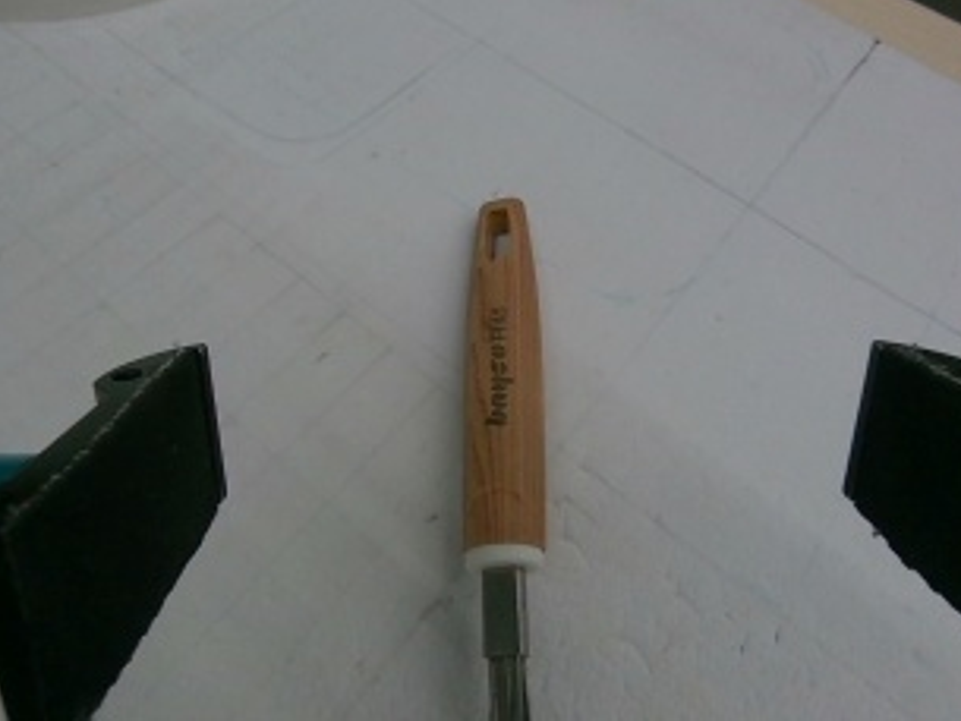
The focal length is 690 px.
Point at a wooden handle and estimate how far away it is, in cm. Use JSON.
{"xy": [502, 366], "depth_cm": 19.1}
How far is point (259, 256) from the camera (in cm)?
22.3
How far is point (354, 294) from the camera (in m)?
0.219
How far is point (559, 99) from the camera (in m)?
0.269
